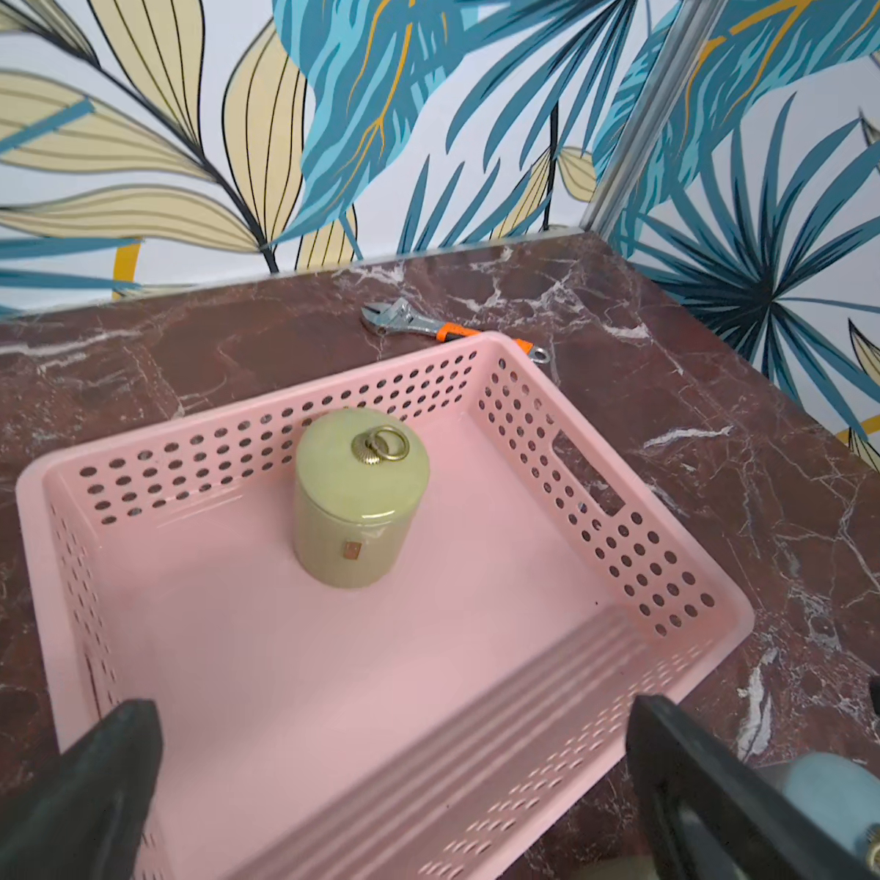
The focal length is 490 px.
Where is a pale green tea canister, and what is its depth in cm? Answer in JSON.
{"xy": [361, 456], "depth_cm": 28.2}
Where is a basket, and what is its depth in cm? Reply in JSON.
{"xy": [390, 725], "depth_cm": 29.0}
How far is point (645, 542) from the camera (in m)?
0.333
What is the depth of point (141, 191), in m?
0.439
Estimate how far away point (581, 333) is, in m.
0.580
